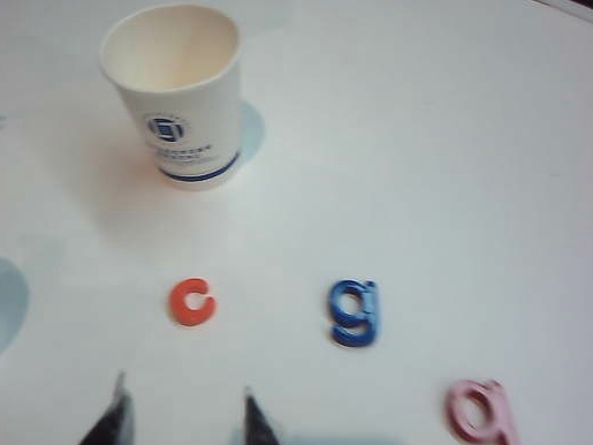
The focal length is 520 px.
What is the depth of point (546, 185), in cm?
28.7
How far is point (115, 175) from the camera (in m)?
0.326
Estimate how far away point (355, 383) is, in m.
0.232
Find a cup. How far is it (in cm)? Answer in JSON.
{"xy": [170, 57], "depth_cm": 29.9}
